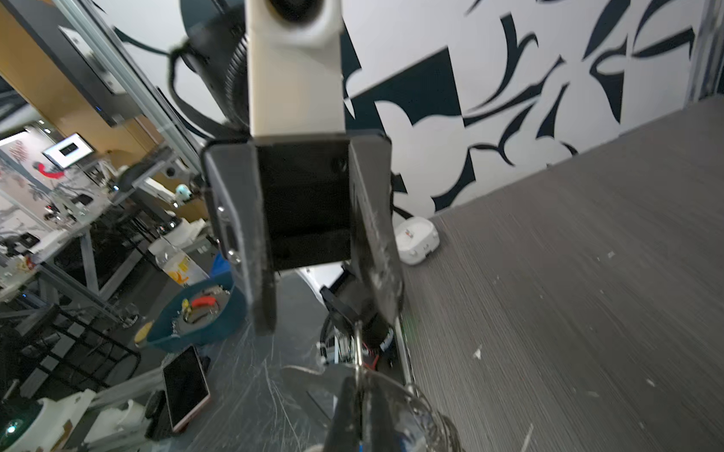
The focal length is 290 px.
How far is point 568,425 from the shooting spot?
0.32 meters

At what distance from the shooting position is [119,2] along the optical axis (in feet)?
1.57

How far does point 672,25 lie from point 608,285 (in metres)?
0.53

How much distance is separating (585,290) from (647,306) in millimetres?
64

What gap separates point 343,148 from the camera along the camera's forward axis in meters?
0.15

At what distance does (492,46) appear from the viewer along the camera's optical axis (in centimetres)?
55.7

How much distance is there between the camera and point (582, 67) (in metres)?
0.59

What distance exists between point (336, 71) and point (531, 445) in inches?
15.90

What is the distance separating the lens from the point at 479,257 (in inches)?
20.92

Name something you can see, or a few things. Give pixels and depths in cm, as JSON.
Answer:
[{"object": "blue bowl", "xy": [208, 338], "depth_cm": 65.5}]

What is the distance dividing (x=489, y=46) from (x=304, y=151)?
1.887 feet

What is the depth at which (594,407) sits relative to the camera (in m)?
0.32

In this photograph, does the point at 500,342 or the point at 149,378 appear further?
the point at 149,378

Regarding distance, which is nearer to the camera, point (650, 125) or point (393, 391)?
point (393, 391)

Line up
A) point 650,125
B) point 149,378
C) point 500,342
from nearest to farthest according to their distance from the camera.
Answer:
point 500,342
point 650,125
point 149,378

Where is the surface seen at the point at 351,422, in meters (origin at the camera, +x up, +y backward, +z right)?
(-0.046, -0.072, -0.003)

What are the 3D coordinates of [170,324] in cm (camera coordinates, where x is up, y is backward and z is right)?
(-23.3, -72.8, -48.4)

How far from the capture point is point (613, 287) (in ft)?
1.32
